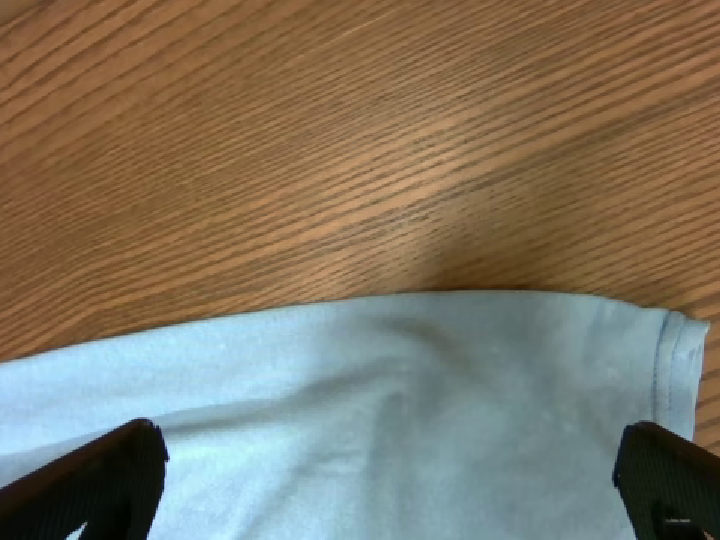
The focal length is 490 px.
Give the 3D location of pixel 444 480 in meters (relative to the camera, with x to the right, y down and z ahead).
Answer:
(0.039, 0.097, 0.222)

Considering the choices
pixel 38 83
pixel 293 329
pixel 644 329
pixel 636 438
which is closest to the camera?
pixel 636 438

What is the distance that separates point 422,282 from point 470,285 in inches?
0.86

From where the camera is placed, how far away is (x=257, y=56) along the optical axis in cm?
23.2

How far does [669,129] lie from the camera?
198 mm

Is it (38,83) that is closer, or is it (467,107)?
(467,107)

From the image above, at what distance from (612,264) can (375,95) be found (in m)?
0.13

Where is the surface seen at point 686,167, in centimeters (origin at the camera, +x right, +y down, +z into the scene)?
(14.0, -4.4, 19.8)

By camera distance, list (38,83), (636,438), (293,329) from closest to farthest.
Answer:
(636,438) < (293,329) < (38,83)

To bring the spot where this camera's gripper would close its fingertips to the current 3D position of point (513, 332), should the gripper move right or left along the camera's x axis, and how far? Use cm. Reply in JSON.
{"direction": "right", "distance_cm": 6.3}

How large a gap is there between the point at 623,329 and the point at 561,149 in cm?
8.3

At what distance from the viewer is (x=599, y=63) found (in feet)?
0.67

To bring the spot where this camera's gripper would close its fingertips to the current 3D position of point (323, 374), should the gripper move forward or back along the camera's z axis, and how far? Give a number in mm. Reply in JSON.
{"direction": "forward", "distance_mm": 137}

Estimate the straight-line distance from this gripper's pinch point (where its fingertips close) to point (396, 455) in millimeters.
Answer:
141

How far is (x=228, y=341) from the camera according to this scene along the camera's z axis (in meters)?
0.24

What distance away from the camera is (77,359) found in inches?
10.01

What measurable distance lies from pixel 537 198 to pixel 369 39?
105 millimetres

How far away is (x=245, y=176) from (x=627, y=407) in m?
0.20

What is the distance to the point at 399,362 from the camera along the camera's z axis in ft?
0.74

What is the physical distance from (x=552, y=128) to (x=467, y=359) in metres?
0.11

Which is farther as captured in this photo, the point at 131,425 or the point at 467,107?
the point at 467,107

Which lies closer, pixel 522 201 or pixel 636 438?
pixel 636 438

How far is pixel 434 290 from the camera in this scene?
0.22 m

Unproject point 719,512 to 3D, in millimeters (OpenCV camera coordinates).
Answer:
(50, 34, 65)

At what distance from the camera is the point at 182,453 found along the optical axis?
0.798ft

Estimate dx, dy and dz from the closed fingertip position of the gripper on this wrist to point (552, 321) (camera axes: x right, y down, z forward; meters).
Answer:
(0.080, -0.012, 0.115)

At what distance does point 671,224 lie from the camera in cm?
20.0
